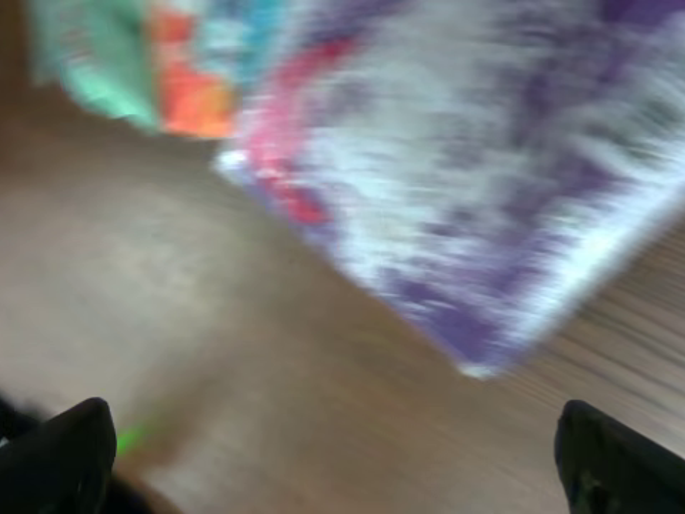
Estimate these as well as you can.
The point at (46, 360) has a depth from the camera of 39.2 cm.
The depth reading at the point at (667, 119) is 10.2 cm.
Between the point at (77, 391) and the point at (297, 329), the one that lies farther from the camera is the point at (77, 391).
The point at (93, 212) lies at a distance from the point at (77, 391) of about 18.3 cm.
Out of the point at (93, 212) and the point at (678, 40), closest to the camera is the point at (678, 40).
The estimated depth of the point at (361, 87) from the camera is 12.5 cm.
